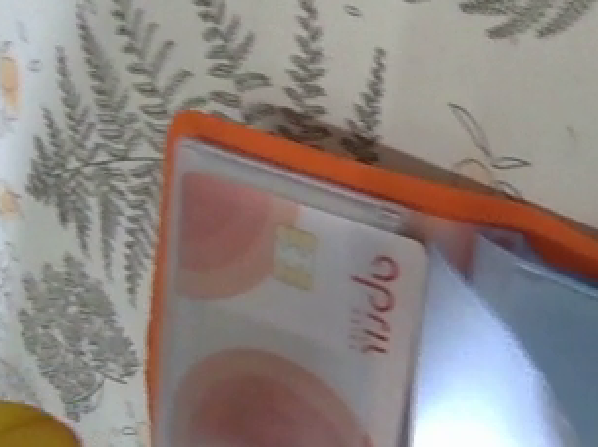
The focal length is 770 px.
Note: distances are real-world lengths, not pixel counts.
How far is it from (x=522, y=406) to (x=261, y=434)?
5.8 cm

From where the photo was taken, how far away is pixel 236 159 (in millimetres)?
147

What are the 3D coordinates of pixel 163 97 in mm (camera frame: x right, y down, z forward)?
(-33, -31, 197)

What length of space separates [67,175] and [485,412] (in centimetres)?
15.9

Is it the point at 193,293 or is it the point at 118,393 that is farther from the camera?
the point at 118,393

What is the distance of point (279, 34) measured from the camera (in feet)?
0.53

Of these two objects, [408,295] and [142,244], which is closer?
[408,295]

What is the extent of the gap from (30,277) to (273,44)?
149 millimetres

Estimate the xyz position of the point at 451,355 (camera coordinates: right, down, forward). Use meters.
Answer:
(0.026, 0.023, 0.130)

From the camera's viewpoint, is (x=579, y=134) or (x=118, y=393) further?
(x=118, y=393)

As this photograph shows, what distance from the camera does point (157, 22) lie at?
19.3 centimetres

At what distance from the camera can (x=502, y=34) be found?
4.78 inches

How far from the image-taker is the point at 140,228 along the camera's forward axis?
8.52 inches

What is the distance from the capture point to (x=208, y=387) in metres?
0.17

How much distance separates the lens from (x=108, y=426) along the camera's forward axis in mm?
251

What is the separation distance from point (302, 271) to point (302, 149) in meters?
0.02

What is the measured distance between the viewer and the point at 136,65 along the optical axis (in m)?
0.20

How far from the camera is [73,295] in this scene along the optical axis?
252 millimetres

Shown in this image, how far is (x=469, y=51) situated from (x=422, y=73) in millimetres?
11

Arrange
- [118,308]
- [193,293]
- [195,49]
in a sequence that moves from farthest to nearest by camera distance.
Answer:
[118,308] → [195,49] → [193,293]

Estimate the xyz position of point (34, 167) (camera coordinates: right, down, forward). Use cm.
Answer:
(-8.3, -1.8, 25.8)

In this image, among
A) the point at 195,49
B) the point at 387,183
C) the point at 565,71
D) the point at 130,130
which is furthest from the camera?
the point at 130,130

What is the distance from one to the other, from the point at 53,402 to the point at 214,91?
14.7 cm
